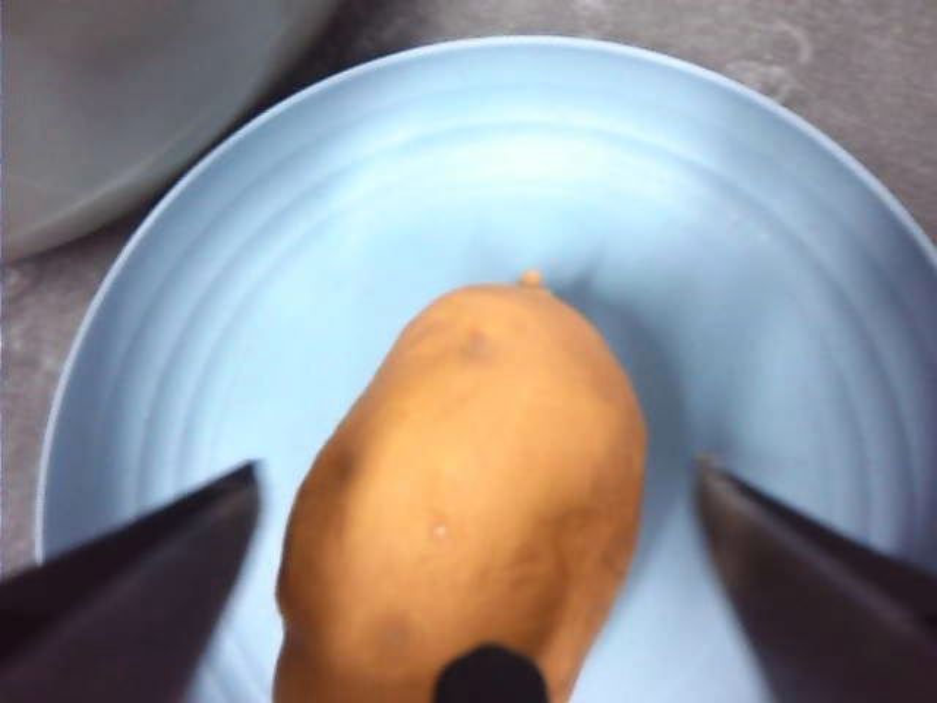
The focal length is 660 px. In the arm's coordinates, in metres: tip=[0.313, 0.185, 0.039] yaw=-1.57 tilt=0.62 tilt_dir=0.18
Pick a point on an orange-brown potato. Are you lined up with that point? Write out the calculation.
Orange-brown potato: pixel (463, 519)
Spot straight below the gripper: (479, 476)
Offset right in the picture ≈ 0.001 m
Offset up in the picture ≈ -0.008 m
Picture right, in the arm's axes = (cos(yaw), sin(yaw)) = (cos(-1.57), sin(-1.57)) = (0.001, -1.000)
Picture up, in the arm's axes = (-sin(yaw), cos(yaw)) = (1.000, 0.001)
Move = offset right × picture right + offset up × picture up = 0.001 × (0.001, -1.000) + (-0.008) × (1.000, 0.001) = (-0.008, -0.001) m
New position = tip + move = (0.313, 0.185) + (-0.008, -0.001) = (0.305, 0.184) m
Length of the move = √((-0.008)² + (-0.001)²) = 0.008 m
Lined up (within 0.02 m)? 0.008 < 0.02, so yes
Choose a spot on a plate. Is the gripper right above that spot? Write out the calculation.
Plate: pixel (756, 279)
Spot straight below the gripper: (479, 476)
Offset right in the picture ≈ 0.062 m
Offset up in the picture ≈ 0.046 m
Picture right, in the arm's axes = (cos(yaw), sin(yaw)) = (cos(-1.57), sin(-1.57)) = (0.001, -1.000)
Picture up, in the arm's axes = (-sin(yaw), cos(yaw)) = (1.000, 0.001)
Move = offset right × picture right + offset up × picture up = 0.062 × (0.001, -1.000) + 0.046 × (1.000, 0.001) = (0.046, -0.062) m
New position = tip + move = (0.313, 0.185) + (0.046, -0.062) = (0.359, 0.123) m
Length of the move = √(0.046² + (-0.062)²) = 0.077 m
Lined up (within 0.02 m)? 0.077 ≥ 0.02, so no
